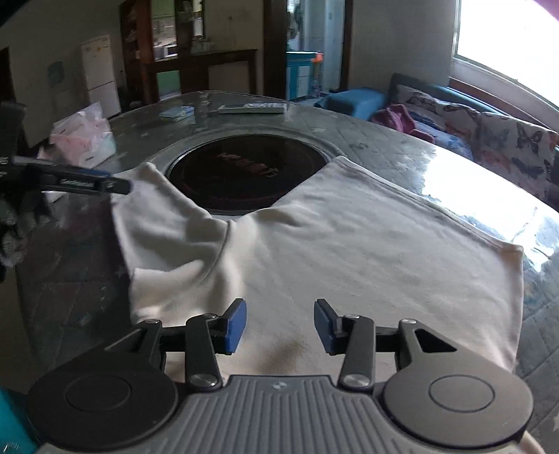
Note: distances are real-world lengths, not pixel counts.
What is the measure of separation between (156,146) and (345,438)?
0.491 metres

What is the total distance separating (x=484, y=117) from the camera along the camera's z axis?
1.091m

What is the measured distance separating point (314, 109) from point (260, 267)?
514mm

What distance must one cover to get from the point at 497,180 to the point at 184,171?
565mm

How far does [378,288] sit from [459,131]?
162.9 cm

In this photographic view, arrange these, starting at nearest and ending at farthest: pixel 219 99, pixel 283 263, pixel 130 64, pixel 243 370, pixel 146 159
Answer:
pixel 243 370 < pixel 283 263 < pixel 146 159 < pixel 219 99 < pixel 130 64

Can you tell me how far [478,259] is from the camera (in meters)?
0.213

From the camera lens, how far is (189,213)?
258 millimetres

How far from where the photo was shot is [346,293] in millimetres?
186

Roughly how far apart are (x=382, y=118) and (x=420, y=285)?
1.376 m

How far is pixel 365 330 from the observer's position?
0.284 feet

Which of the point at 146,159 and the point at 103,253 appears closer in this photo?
the point at 103,253

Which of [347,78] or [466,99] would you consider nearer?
[466,99]

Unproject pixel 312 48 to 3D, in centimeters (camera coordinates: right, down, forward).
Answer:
(50.7, -297.2, 314.6)

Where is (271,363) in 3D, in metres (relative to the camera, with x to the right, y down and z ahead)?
(-0.005, 0.074, 0.148)

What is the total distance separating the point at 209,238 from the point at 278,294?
0.276 feet

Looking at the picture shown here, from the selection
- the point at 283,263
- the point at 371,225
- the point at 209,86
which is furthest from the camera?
the point at 209,86

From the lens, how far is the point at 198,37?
6.373ft

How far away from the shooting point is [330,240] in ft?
0.752

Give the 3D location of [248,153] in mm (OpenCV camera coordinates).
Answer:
(-48, -135, 379)

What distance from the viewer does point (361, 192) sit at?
289mm

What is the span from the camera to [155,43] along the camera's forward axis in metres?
3.083

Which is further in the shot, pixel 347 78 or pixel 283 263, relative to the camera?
pixel 347 78
